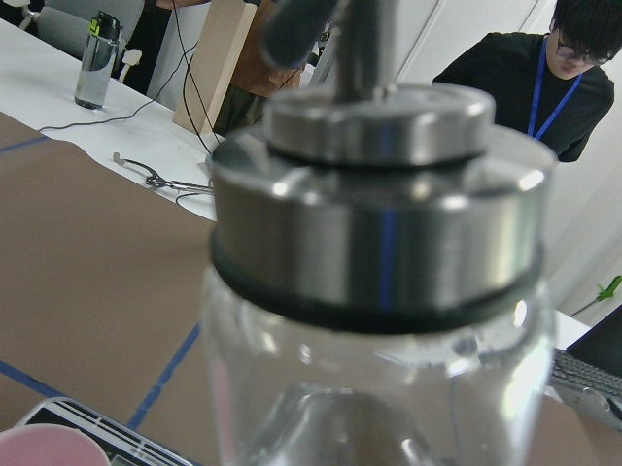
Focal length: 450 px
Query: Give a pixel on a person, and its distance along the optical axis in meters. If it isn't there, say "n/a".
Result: (555, 79), 1.206 m
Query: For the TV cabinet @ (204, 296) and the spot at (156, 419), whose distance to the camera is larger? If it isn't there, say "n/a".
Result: n/a
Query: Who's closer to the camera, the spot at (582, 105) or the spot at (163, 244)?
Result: the spot at (163, 244)
